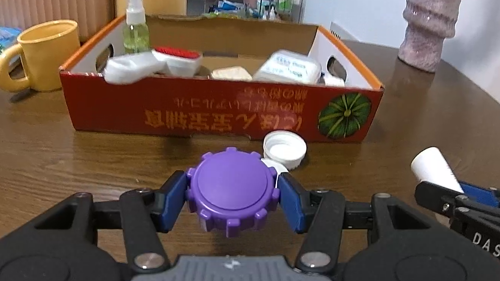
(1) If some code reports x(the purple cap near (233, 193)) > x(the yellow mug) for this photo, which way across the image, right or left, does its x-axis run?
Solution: right
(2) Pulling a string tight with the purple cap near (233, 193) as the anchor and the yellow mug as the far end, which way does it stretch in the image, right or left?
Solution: left
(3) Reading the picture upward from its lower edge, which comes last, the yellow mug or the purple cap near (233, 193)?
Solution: the yellow mug
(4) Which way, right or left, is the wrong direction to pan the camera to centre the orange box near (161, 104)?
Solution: right
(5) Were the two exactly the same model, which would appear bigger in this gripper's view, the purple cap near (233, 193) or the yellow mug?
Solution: the purple cap
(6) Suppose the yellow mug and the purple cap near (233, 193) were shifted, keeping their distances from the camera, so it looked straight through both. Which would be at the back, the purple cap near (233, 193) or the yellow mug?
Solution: the yellow mug
